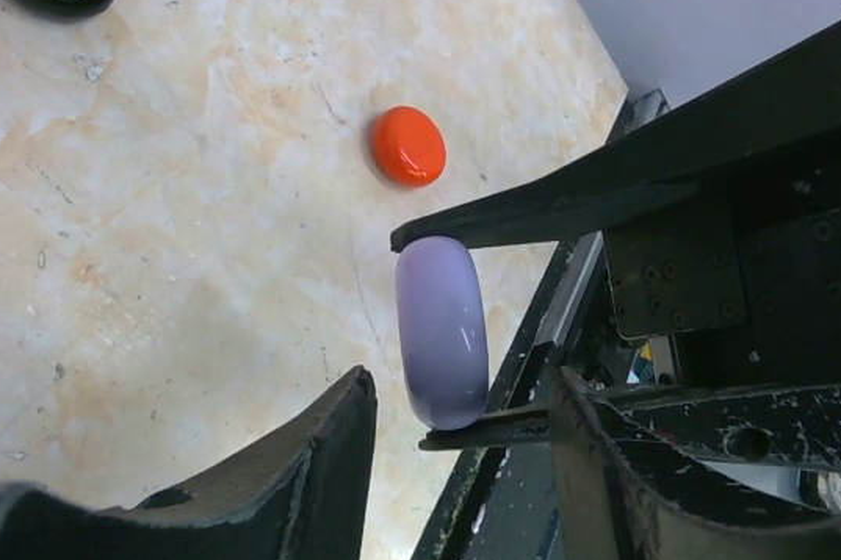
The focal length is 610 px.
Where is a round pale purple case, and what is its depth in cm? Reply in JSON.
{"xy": [439, 296], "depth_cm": 13.9}
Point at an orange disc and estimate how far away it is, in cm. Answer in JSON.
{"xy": [407, 143], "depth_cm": 35.5}
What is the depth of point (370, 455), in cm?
13.8
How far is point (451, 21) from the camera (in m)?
0.44
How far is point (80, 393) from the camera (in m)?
0.23
